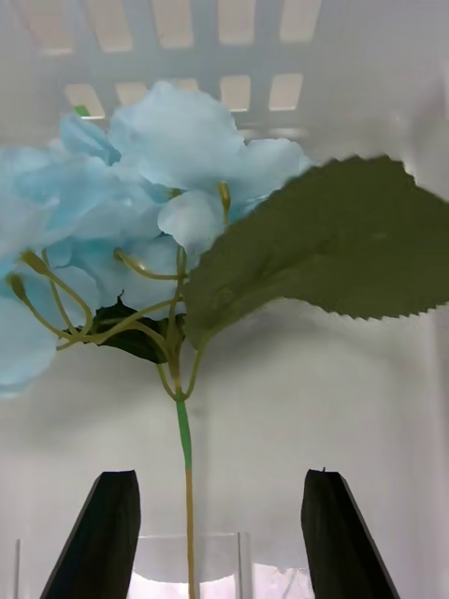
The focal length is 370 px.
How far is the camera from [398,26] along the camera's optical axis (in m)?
0.150

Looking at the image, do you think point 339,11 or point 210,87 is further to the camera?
point 210,87

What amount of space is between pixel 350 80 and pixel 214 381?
0.163 metres

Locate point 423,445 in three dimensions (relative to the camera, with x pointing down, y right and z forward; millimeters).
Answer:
(74, 101, 183)

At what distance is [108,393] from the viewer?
0.630 feet

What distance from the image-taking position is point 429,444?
18.3 centimetres

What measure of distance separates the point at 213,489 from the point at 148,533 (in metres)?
0.039

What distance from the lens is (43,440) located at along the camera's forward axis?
189 millimetres

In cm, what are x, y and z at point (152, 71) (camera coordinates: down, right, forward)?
(-10.7, -3.2, 17.0)

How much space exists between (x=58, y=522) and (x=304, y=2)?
26.3 centimetres

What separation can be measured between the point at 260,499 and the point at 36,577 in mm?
118

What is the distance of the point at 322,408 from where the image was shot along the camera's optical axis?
0.188 meters

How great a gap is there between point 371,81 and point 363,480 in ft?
0.642

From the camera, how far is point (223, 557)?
7.07 inches

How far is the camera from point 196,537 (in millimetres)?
181

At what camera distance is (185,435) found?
0.183 meters

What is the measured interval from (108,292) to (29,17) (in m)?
0.115

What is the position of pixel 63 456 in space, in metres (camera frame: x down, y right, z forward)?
(0.081, -0.082, 0.188)

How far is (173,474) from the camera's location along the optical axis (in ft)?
0.610
